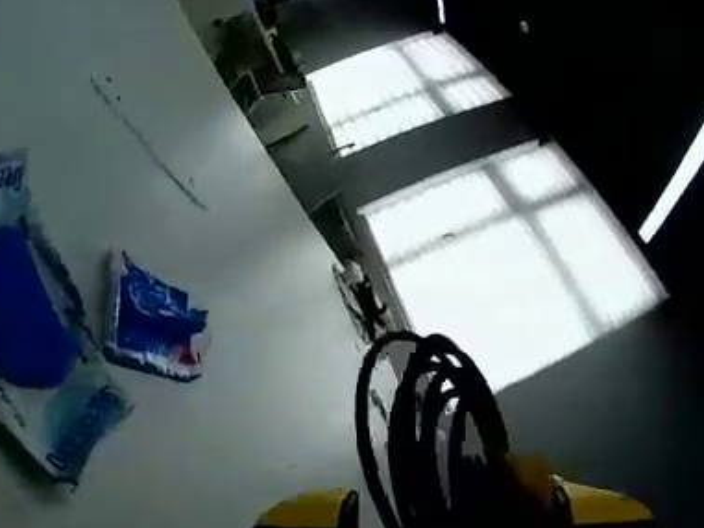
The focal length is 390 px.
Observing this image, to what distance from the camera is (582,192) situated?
2.74 m

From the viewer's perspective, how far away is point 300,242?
4.011ft

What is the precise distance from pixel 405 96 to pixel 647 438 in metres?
3.81

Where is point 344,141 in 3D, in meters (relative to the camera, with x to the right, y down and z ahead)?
(-0.119, -1.213, 3.753)

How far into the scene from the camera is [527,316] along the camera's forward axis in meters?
2.40

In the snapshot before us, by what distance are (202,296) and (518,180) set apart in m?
3.01

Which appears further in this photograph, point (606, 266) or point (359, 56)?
point (359, 56)

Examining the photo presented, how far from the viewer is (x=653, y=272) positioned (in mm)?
2246

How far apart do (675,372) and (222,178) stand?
9.131ft

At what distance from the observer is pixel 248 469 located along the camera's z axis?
0.37 meters

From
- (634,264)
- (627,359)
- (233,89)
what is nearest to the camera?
(627,359)

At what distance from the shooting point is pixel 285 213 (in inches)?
46.38

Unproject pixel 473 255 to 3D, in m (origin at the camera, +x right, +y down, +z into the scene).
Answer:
(0.882, -0.069, 2.742)

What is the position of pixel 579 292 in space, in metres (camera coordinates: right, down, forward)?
(1.561, 0.171, 2.363)

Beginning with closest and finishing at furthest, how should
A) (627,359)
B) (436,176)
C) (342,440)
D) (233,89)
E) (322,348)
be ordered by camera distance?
(342,440) < (322,348) < (627,359) < (233,89) < (436,176)

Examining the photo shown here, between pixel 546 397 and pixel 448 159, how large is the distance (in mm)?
2119

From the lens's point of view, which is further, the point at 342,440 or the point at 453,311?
the point at 453,311

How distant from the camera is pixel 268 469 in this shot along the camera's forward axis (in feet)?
1.34

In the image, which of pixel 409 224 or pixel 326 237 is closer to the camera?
pixel 326 237

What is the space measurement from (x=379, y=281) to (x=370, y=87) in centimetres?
244.0

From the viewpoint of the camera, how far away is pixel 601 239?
98.39 inches

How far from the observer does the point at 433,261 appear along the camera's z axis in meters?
2.82

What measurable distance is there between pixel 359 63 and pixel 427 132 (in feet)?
5.38
